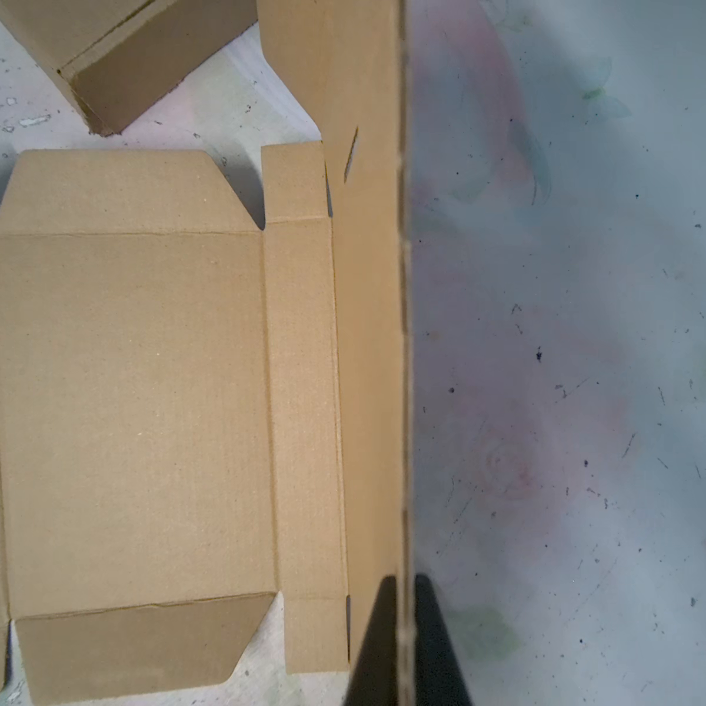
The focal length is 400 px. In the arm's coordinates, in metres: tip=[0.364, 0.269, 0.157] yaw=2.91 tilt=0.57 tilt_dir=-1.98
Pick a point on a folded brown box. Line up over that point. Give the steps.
Folded brown box: pixel (118, 54)
Where the gripper would land: (370, 483)
Gap right in the image ~ -0.127 m
Gap up in the image ~ 0.207 m
Image right, in the arm's axes = (cos(yaw), sin(yaw)) = (cos(2.91), sin(2.91)) = (-0.973, 0.230)
Image up, in the arm's axes = (-sin(yaw), cos(yaw)) = (-0.230, -0.973)
Move = gap right * image right + gap up * image up = -0.127 * (-0.973, 0.230) + 0.207 * (-0.230, -0.973) = (0.076, -0.231) m
Target = tip + move = (0.364, 0.269) + (0.076, -0.231) = (0.440, 0.038) m
Distance to move = sqrt(0.076**2 + (-0.231)**2) = 0.243 m
Already lined up (within 0.02 m)? 0.243 >= 0.02, so no
